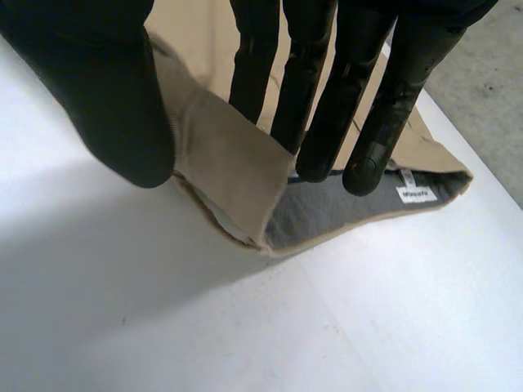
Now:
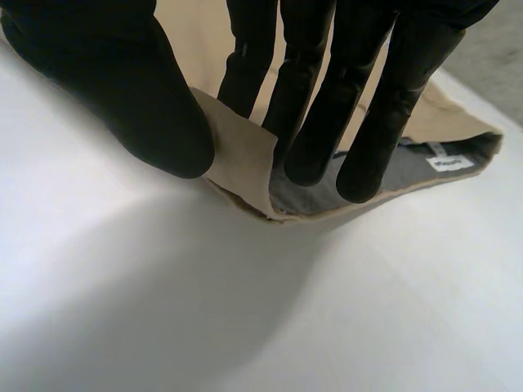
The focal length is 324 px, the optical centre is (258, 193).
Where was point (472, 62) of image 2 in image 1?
[454, 88]
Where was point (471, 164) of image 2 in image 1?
[436, 198]
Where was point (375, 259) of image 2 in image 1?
[321, 299]
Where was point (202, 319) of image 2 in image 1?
[106, 368]
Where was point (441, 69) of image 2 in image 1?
[424, 88]
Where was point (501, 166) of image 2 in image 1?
[460, 202]
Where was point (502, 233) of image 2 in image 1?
[450, 277]
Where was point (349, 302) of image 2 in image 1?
[284, 350]
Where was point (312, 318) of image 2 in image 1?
[240, 369]
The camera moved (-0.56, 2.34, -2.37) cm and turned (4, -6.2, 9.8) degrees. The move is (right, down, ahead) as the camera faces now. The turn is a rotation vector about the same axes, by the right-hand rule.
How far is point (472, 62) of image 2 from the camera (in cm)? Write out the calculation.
Same point in image 1: (454, 88)
Lens distortion: small
With the camera's turn undone = (454, 88) rotated by (-4, 6.2, -9.8) degrees = (479, 70)
Disparity in y = 70 - 62 = 8 px, too small to triangulate
Estimated depth ≈ 57.8 cm
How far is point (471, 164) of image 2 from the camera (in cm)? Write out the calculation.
Same point in image 1: (436, 198)
Lens distortion: small
With the camera's turn undone = (436, 198) rotated by (-4, 6.2, -9.8) degrees = (485, 186)
Disparity in y = 186 - 164 = 22 px
Pixels from centre = 186 - 193 = -7 px
Depth = (focal length · move down - pixels from centre · move ahead) / disparity = (324 · 2.34 - (-7) · (-2.37)) / 22 = (758.16 - 16.59) / 22 = 741.57 / 22 = 33.7 cm
